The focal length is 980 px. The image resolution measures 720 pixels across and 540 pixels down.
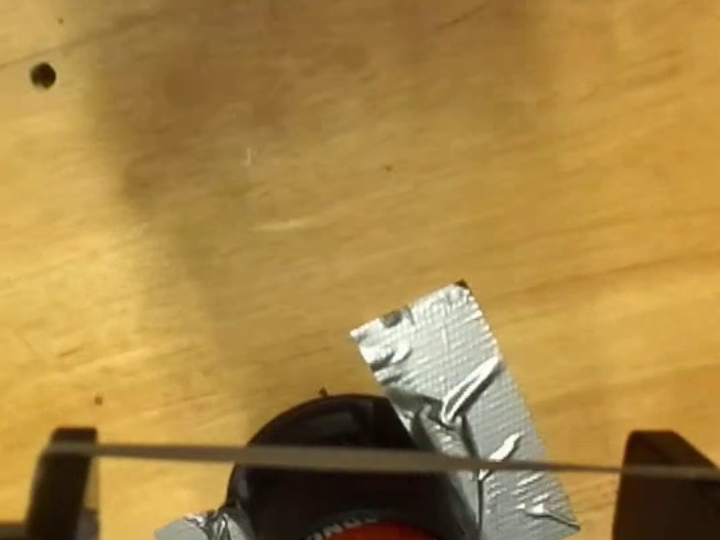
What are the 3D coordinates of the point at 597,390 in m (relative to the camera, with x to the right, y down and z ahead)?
(0.093, 0.049, 0.417)

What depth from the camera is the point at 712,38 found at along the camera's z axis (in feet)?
1.25

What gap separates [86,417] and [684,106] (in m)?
0.26

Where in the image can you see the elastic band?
[172,454]

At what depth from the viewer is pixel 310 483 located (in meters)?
0.37

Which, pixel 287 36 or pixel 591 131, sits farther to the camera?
pixel 591 131

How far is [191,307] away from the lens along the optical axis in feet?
1.27

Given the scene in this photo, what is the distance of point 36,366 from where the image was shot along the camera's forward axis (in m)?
0.39

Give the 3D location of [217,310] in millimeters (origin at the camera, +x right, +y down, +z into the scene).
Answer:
(-57, 16, 389)

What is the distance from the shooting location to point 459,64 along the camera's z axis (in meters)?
0.37

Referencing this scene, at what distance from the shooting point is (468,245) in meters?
0.39

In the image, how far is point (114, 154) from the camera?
36.6 centimetres

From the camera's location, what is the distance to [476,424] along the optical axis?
16.36 inches

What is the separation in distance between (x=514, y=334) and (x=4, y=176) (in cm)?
20.9

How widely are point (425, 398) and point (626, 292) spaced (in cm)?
8.6

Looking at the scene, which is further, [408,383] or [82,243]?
[408,383]

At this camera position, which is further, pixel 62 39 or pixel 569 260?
pixel 569 260

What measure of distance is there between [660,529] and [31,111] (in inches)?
10.98
